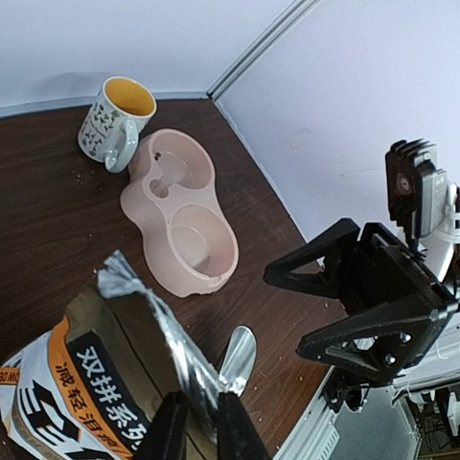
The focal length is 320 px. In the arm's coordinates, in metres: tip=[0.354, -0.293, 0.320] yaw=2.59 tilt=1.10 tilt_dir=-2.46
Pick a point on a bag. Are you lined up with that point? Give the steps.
Bag: pixel (172, 335)
Where the gripper would land if lowered vertically: (201, 406)
Error right in the picture: about -0.017 m
Error up in the picture: about 0.019 m
Picture right, in the arm's axes = (cos(yaw), sin(yaw)) = (cos(2.59), sin(2.59)) = (-0.852, 0.524)
Picture up, in the arm's axes = (-sin(yaw), cos(yaw)) = (-0.524, -0.852)
Move = error right * picture right + error up * picture up = -0.017 * (-0.852, 0.524) + 0.019 * (-0.524, -0.852) = (0.005, -0.025) m
New position = tip + move = (0.354, -0.293) + (0.005, -0.025) = (0.359, -0.318) m
Length of the move = sqrt(0.005^2 + (-0.025)^2) = 0.025 m
Lined up (within 0.02 m)? 0.025 >= 0.02, so no
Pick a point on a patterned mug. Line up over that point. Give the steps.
Patterned mug: pixel (116, 121)
Where the gripper would land if lowered vertically: (201, 406)
Error right in the picture: about -0.014 m
Error up in the picture: about 0.360 m
Picture right, in the arm's axes = (cos(yaw), sin(yaw)) = (cos(2.59), sin(2.59)) = (-0.852, 0.524)
Picture up, in the arm's axes = (-sin(yaw), cos(yaw)) = (-0.524, -0.852)
Move = error right * picture right + error up * picture up = -0.014 * (-0.852, 0.524) + 0.360 * (-0.524, -0.852) = (-0.177, -0.314) m
New position = tip + move = (0.354, -0.293) + (-0.177, -0.314) = (0.177, -0.607) m
Length of the move = sqrt((-0.177)^2 + (-0.314)^2) = 0.360 m
Lined up to begin with (within 0.02 m)? 0.360 >= 0.02, so no
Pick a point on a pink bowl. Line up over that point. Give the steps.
Pink bowl: pixel (180, 220)
Where the gripper would land if lowered vertically: (201, 406)
Error right in the picture: about 0.149 m (measured parallel to the ground, though from here the point appears left of the landing spot)
Error up in the picture: about 0.308 m
Picture right, in the arm's axes = (cos(yaw), sin(yaw)) = (cos(2.59), sin(2.59)) = (-0.852, 0.524)
Picture up, in the arm's axes = (-sin(yaw), cos(yaw)) = (-0.524, -0.852)
Move = error right * picture right + error up * picture up = 0.149 * (-0.852, 0.524) + 0.308 * (-0.524, -0.852) = (-0.288, -0.184) m
New position = tip + move = (0.354, -0.293) + (-0.288, -0.184) = (0.066, -0.477) m
Length of the move = sqrt((-0.288)^2 + (-0.184)^2) = 0.342 m
Lined up to begin with (within 0.02 m)? 0.342 >= 0.02, so no
